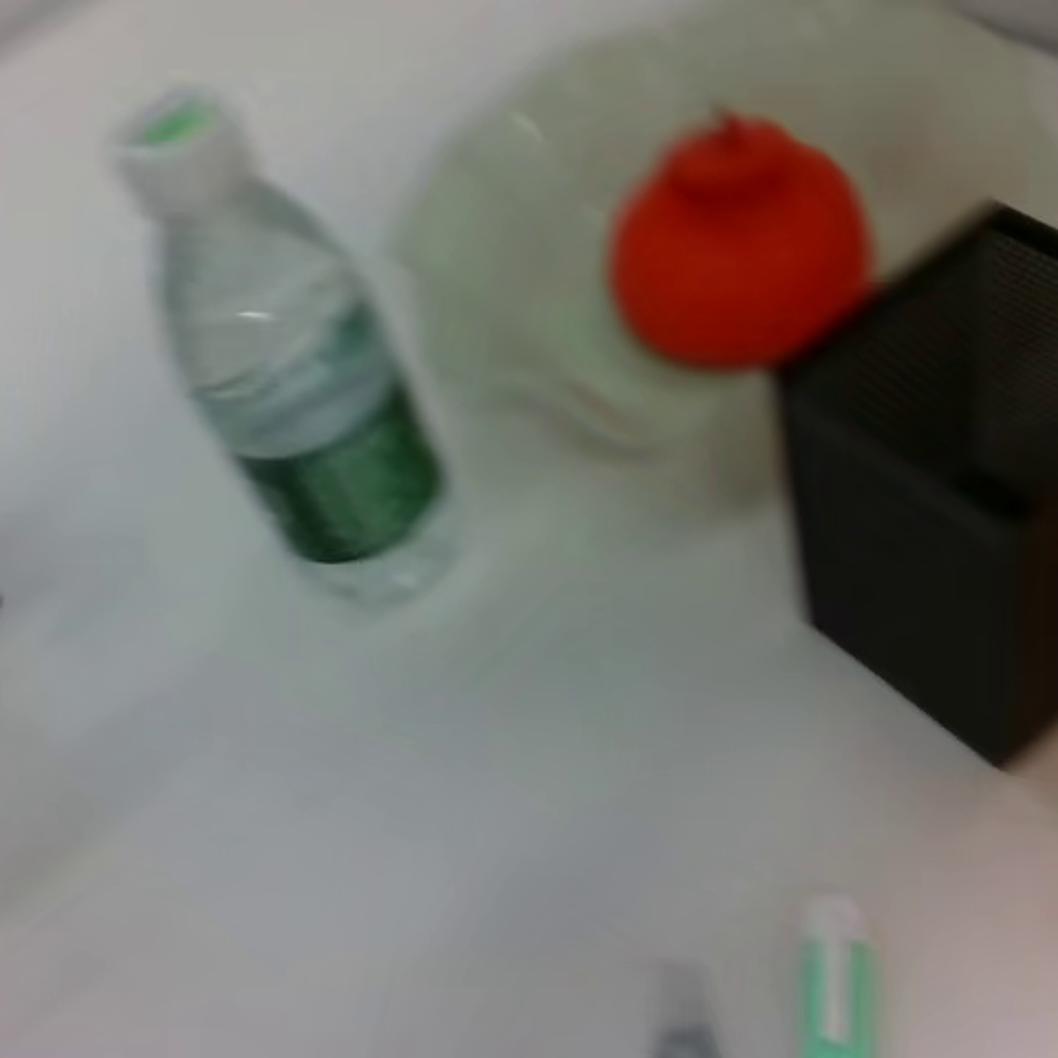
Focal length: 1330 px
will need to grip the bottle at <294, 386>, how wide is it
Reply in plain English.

The bottle at <294, 386> measures 5.7 centimeters across.

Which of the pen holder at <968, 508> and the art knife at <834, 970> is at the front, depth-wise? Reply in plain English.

For the pen holder at <968, 508> versus the art knife at <834, 970>, closer to the camera is the pen holder.

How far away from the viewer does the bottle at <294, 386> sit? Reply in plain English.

The z-distance from the camera to the bottle at <294, 386> is 36.9 centimeters.

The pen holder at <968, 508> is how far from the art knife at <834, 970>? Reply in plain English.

A straight line from the art knife at <834, 970> to the pen holder at <968, 508> would be 12.7 centimeters long.

